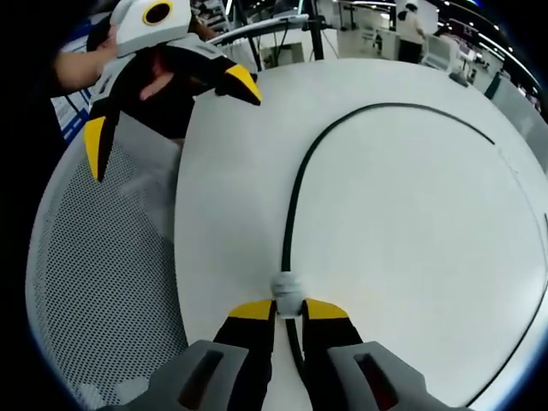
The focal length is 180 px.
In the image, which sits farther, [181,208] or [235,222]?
[181,208]

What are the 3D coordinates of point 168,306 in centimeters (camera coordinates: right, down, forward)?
(-12.2, 10.0, 14.7)

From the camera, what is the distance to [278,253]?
0.470ft

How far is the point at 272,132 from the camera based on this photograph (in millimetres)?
220

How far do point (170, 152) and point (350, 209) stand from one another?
277mm

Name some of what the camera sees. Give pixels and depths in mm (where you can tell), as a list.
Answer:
- gland (287, 287): 111 mm
- mesh chair (104, 283)
- cable (291, 329)

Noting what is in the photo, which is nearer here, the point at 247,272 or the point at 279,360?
the point at 279,360

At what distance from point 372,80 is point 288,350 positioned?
46.0 centimetres

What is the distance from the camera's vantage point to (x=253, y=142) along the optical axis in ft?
0.71

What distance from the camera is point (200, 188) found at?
194 millimetres

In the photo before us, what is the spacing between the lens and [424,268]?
11.2 cm

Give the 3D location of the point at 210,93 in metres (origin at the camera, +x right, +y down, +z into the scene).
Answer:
(-0.181, -0.300, 0.359)

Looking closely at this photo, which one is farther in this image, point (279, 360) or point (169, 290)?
point (169, 290)

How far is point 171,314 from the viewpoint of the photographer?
0.14m

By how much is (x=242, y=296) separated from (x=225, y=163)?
0.15 meters

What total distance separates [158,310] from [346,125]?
0.31m

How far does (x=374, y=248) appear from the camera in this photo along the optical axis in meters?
0.13

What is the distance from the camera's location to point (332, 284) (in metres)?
0.12
